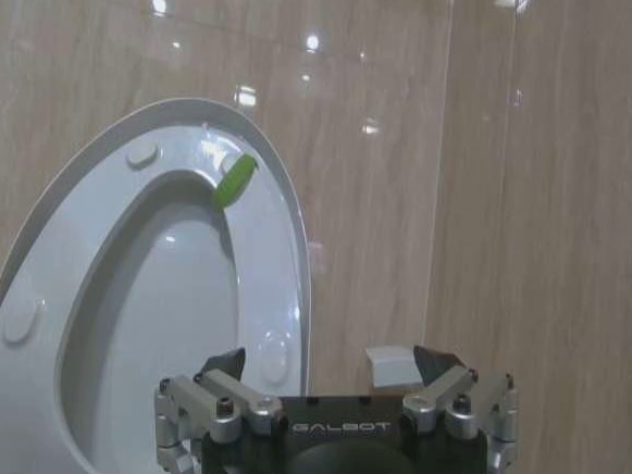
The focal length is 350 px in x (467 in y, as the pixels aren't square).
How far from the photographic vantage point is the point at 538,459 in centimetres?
41.5

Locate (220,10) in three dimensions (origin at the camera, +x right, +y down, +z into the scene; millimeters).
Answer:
(-214, -381, 801)

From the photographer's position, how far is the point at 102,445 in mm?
440

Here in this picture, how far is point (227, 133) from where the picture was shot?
20.53 inches

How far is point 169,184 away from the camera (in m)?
0.50

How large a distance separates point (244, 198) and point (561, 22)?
469mm

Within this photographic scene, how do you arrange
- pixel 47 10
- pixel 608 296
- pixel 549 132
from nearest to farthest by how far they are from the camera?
pixel 608 296, pixel 549 132, pixel 47 10

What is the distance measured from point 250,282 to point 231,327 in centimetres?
7.9

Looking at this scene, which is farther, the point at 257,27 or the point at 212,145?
the point at 257,27

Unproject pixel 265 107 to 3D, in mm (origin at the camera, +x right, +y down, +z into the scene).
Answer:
(-111, -217, 799)

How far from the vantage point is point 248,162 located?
491 mm

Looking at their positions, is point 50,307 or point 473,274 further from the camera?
point 473,274

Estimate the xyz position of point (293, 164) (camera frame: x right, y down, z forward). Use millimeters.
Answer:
(-50, -120, 797)

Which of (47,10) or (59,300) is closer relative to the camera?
(59,300)

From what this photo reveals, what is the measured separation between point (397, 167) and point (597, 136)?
439 millimetres

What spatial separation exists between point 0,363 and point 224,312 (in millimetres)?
251

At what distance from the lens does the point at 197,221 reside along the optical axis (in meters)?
0.52

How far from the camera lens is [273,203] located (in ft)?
1.59

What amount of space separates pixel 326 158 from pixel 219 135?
33.4 cm

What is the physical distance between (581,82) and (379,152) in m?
0.42

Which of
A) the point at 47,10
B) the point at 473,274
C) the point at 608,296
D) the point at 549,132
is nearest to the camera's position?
the point at 608,296

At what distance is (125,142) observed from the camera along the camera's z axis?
0.51 m

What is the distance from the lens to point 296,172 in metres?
0.80
